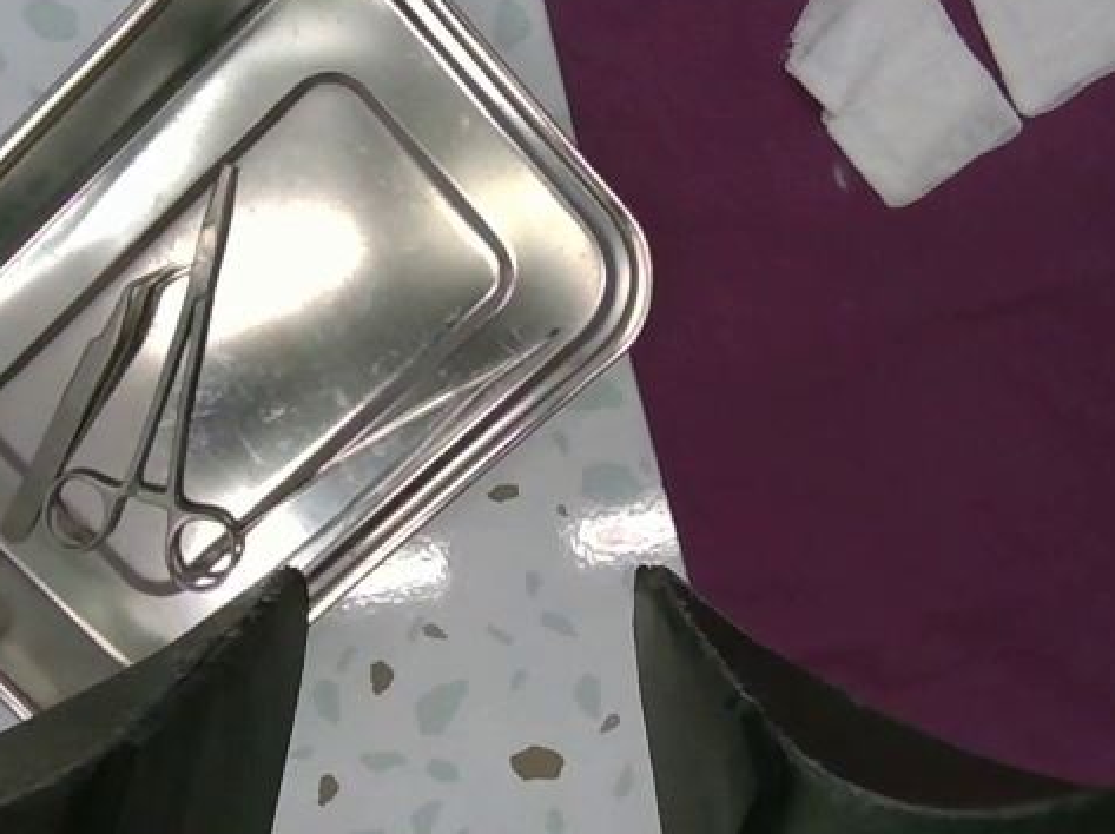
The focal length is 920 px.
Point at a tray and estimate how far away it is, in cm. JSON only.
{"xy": [437, 276], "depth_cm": 29.8}
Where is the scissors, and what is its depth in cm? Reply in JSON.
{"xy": [74, 531], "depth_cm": 31.4}
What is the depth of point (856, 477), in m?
0.308
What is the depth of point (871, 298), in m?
0.298
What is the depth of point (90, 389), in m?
0.305
